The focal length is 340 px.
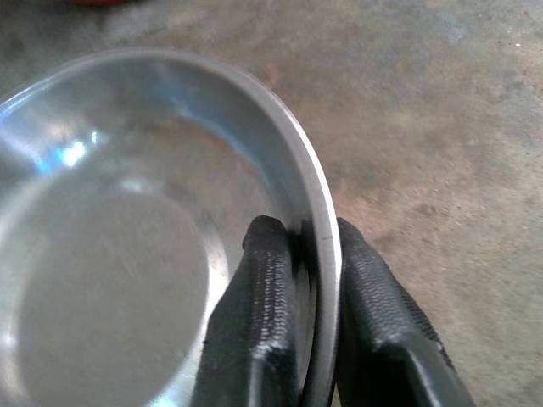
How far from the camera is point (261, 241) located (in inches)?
3.15

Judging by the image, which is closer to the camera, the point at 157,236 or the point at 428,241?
the point at 428,241

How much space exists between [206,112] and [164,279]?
66mm

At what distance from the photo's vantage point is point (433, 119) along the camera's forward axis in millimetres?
125

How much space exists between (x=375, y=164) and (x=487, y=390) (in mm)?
71

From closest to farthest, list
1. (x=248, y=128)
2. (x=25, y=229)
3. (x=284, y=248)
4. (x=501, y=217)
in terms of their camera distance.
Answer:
(x=284, y=248), (x=501, y=217), (x=248, y=128), (x=25, y=229)

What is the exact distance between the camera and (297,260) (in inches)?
3.62

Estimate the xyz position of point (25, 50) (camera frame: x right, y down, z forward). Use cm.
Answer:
(-16.9, -10.3, 23.9)

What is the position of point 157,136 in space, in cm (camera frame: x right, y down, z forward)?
(-4.9, -2.7, 14.9)

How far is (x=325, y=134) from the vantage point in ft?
0.42

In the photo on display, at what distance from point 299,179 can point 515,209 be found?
66 millimetres

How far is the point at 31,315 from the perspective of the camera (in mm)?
131

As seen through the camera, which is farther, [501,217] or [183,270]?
[183,270]

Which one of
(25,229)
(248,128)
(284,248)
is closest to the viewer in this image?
(284,248)

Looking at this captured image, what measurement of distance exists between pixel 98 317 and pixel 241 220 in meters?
0.06

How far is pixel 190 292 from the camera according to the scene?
120 mm

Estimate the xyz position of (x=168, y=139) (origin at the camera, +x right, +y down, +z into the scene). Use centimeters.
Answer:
(-4.4, -2.6, 14.8)

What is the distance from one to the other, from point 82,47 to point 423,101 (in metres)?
0.21

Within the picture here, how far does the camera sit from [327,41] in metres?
0.16

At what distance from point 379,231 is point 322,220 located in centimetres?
3.1

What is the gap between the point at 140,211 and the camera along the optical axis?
0.467ft

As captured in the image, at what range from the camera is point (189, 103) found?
0.14 metres
